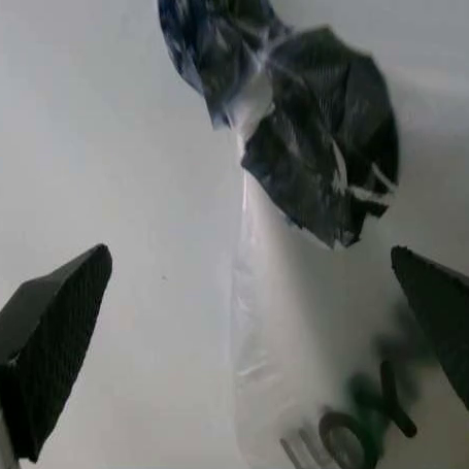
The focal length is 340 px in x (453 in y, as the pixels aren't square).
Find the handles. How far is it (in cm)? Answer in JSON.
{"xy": [321, 125], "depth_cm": 12.0}
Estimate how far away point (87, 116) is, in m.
0.219
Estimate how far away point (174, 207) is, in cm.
21.4
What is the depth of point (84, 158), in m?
0.234
